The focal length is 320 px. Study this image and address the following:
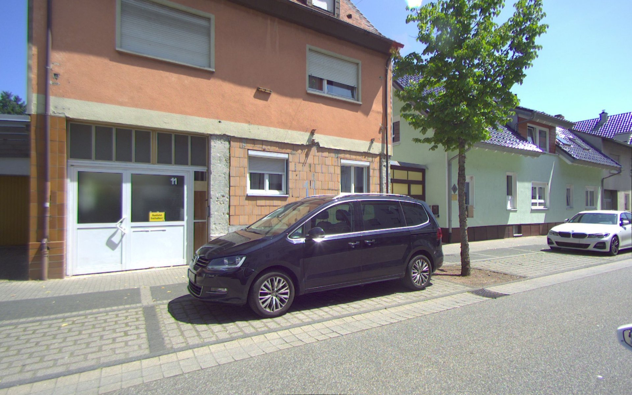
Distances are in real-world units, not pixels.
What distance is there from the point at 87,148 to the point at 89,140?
0.17 metres

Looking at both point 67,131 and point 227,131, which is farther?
point 227,131

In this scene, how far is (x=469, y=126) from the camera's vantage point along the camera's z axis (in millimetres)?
7111

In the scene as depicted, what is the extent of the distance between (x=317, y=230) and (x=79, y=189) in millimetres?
5798

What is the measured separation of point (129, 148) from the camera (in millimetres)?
7607

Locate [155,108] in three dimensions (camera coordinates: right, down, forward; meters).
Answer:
(-3.86, -2.08, 7.65)

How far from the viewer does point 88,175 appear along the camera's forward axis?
7.20 m

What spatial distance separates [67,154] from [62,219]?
134 centimetres

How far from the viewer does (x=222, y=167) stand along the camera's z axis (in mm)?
8523

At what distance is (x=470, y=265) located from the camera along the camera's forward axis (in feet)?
27.3

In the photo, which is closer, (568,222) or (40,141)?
(40,141)

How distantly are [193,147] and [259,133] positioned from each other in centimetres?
180

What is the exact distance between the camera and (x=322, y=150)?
1025 cm

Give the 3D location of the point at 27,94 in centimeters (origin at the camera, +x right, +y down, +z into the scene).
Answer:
(-576, -200, 641)

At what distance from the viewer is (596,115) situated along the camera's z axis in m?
35.2

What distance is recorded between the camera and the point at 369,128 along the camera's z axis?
1124cm

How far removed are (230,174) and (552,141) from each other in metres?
19.2

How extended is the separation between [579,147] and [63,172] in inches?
1027

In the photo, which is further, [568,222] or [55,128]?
[568,222]

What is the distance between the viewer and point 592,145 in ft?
74.5

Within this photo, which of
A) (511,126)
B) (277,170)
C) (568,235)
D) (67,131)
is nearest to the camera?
(67,131)

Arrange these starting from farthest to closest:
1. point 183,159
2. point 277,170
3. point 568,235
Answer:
point 568,235 → point 277,170 → point 183,159

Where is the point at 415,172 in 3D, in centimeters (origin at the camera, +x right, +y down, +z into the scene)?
(426, -113, 1423)
